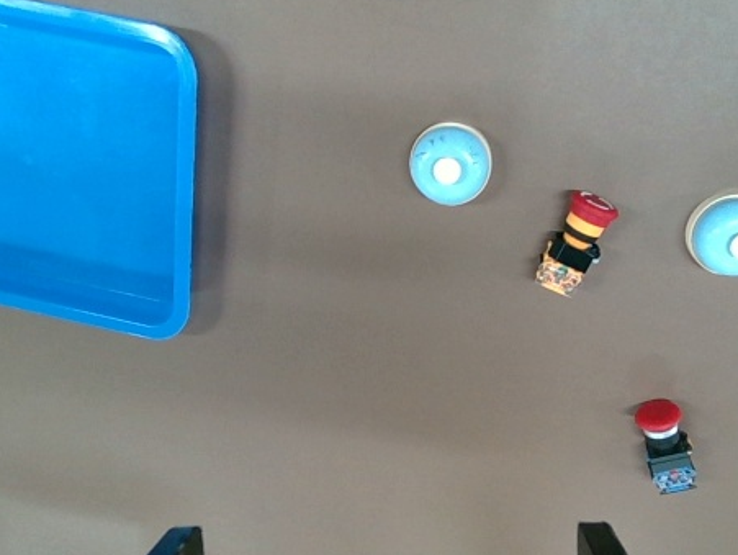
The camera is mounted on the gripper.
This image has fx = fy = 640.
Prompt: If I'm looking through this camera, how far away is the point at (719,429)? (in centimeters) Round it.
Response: 52 cm

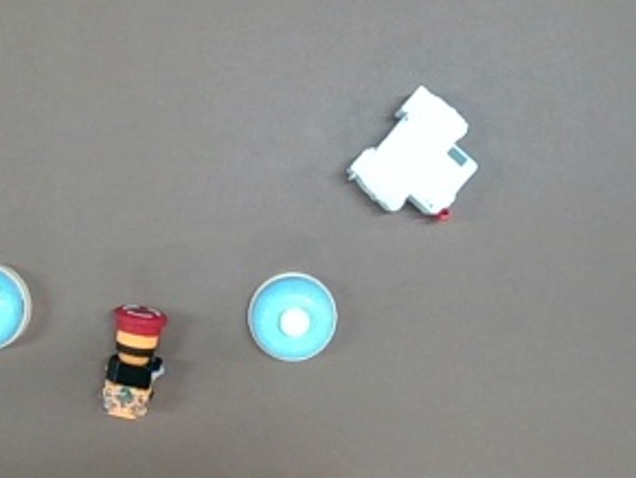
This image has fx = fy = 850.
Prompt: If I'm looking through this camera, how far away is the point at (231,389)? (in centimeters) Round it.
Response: 62 cm

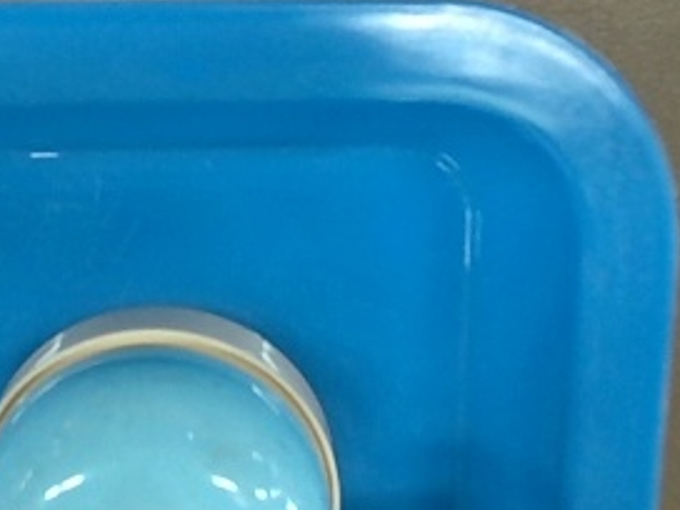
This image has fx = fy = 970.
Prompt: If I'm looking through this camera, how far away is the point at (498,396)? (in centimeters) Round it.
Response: 17 cm

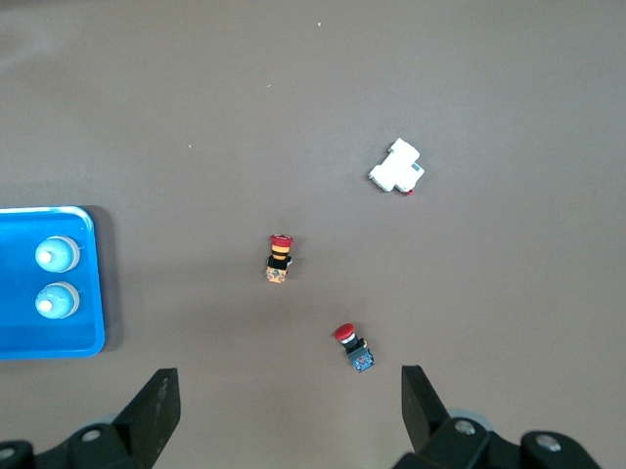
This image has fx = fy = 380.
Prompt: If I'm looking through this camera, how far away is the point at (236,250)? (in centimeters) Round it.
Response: 66 cm

